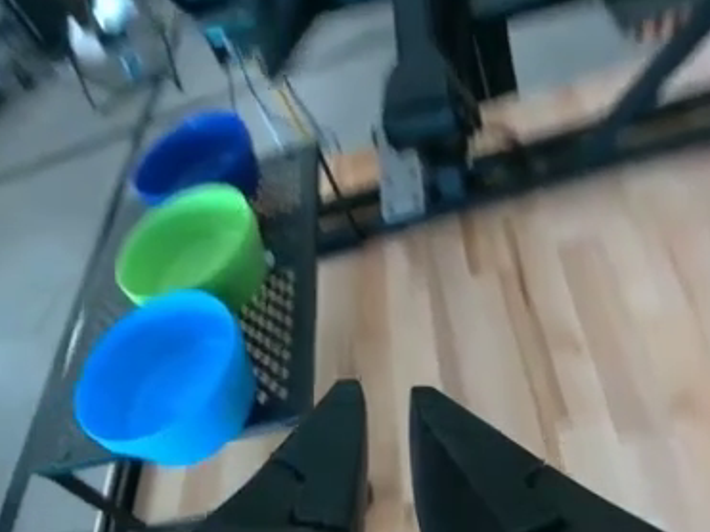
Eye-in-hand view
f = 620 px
Input: Estimate the blue bowl seen at <165, 391>'s real width, not how big it looks in the image. Use inches. A rough figure will do. Digits only.
Output: 5
Input: Of the two, the blue bowl seen at <165, 391> and the green bowl seen at <190, 249>, which is closest to the camera?
Output: blue bowl
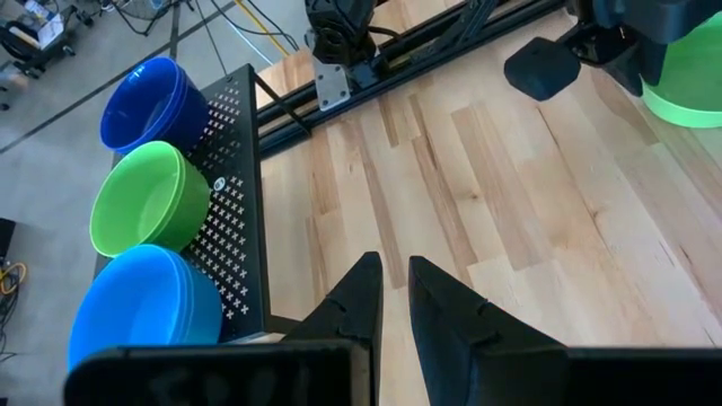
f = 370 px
Input: Estimate the green bowl seen at <153, 196>'s real width, not how big it looks in the image. Use inches. A rough figure will do. Digits only.
Output: 5
